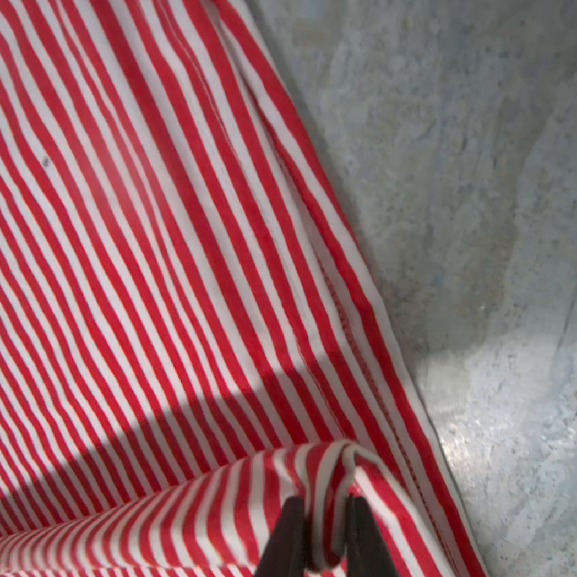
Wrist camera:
Question: Horizontal alignment with the striped cloth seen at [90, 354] requires moving which way, left or right?
A: left
B: right
Answer: A: left

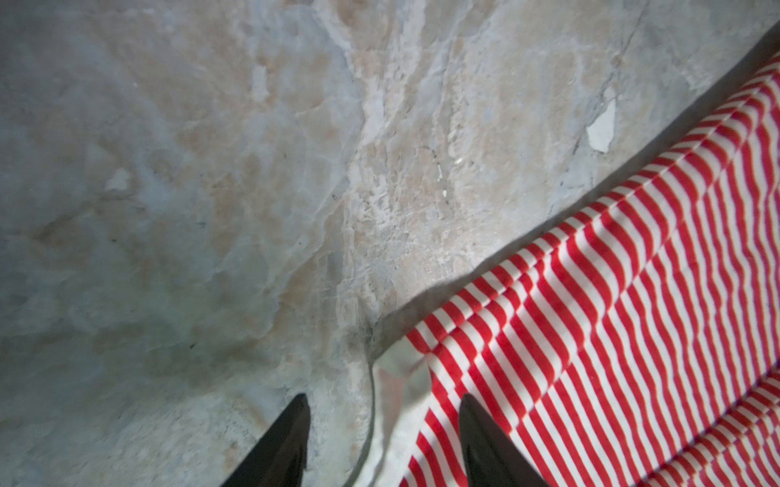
Question: Horizontal alignment with the striped cloth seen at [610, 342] requires moving which way, left or right?
A: left
B: right
Answer: B: right

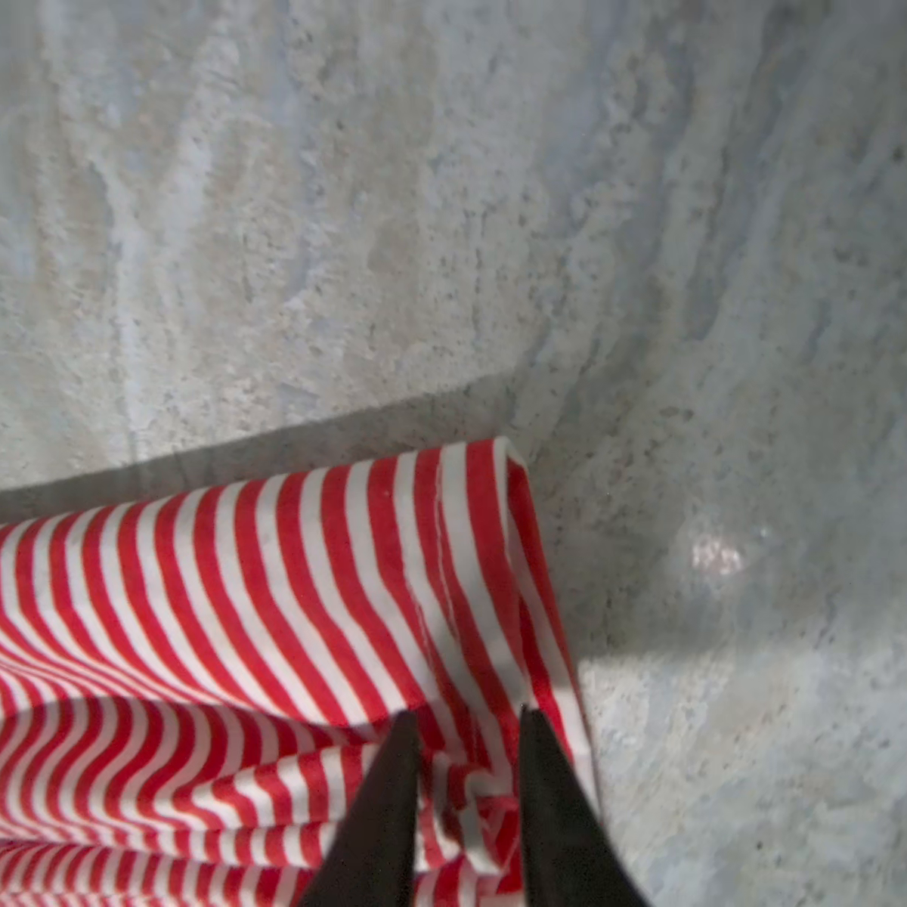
Question: Horizontal alignment with the striped cloth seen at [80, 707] requires moving which way, left or right?
A: right
B: left
Answer: B: left

